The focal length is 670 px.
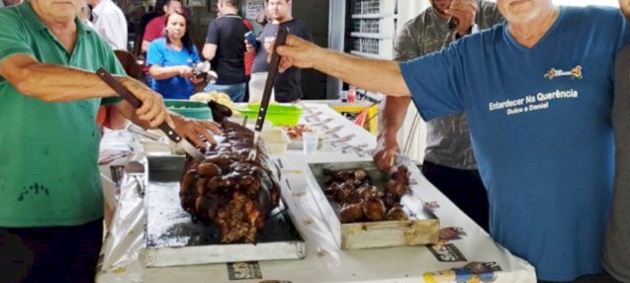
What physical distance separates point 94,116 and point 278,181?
814mm

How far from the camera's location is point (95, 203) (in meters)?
2.73

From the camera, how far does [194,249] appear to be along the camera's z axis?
1.97 metres

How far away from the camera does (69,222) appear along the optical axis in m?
2.62

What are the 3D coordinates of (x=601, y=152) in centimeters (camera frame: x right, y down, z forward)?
(93, 4, 210)

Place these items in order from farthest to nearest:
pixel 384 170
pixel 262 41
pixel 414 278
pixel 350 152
pixel 262 41, pixel 350 152, pixel 384 170, pixel 414 278

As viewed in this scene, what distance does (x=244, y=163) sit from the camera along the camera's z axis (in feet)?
8.05

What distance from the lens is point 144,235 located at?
209 cm

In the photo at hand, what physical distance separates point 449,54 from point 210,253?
1.12 meters

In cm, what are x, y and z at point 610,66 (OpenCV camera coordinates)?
(97, -24, 212)

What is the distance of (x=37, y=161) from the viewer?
8.33 feet

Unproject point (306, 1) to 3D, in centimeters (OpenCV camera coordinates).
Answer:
(-16, -268, 1270)

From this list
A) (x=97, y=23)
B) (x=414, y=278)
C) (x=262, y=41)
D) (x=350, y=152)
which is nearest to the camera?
(x=414, y=278)

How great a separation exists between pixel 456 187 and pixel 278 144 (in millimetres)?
1051

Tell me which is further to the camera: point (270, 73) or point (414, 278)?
point (270, 73)

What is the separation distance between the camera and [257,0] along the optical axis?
37.8ft

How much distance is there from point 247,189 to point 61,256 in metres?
0.99

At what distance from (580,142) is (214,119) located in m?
2.60

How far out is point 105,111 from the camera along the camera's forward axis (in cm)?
438

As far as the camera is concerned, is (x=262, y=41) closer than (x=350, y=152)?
No

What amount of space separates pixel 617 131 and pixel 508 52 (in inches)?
18.0

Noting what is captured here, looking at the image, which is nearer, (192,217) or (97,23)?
(192,217)

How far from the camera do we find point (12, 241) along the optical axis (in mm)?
2556
